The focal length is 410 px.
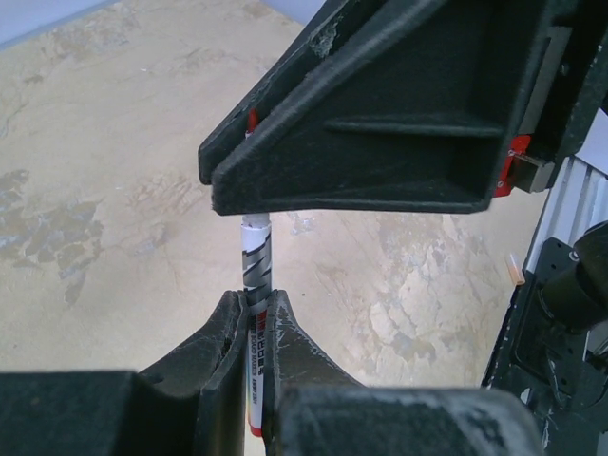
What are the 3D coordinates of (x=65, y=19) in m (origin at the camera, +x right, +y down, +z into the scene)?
(-0.349, -0.305, 0.576)

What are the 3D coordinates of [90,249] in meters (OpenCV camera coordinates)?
(-0.212, 0.021, 0.394)

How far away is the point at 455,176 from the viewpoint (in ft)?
0.418

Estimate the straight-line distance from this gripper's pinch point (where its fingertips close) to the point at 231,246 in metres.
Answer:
0.295

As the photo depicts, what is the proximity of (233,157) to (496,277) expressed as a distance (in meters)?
0.475

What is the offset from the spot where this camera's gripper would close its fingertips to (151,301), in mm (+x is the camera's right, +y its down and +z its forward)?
(-130, 45, 234)

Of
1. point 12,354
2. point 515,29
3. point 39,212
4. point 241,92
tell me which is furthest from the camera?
point 241,92

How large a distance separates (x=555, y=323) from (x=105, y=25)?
2.336 ft

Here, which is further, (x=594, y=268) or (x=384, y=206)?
(x=594, y=268)

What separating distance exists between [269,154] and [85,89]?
1.666ft

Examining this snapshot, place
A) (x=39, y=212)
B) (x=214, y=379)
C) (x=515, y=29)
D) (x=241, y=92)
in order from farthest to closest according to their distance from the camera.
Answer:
1. (x=241, y=92)
2. (x=39, y=212)
3. (x=515, y=29)
4. (x=214, y=379)

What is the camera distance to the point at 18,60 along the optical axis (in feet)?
1.664

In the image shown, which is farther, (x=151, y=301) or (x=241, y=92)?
(x=241, y=92)

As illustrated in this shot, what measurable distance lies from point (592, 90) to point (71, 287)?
40.1 centimetres

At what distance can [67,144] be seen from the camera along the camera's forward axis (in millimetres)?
454

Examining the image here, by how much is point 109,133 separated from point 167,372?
47.7 centimetres

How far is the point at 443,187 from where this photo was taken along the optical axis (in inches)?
4.99

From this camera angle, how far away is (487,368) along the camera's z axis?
43.6cm

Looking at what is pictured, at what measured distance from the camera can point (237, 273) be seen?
0.421 metres

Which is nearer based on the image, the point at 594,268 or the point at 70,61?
the point at 594,268

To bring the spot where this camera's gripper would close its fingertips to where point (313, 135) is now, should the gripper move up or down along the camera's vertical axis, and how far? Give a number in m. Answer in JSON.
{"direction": "up", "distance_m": 0.050}

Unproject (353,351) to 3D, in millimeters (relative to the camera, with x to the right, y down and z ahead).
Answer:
(49, 122, 406)

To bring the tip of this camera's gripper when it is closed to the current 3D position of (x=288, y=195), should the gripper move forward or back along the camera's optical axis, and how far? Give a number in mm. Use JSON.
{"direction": "back", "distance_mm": 33}

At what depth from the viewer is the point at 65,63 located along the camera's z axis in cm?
52.4

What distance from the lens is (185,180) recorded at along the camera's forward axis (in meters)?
0.469

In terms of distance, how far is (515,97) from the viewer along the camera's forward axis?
10.8cm

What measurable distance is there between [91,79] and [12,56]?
10.5 cm
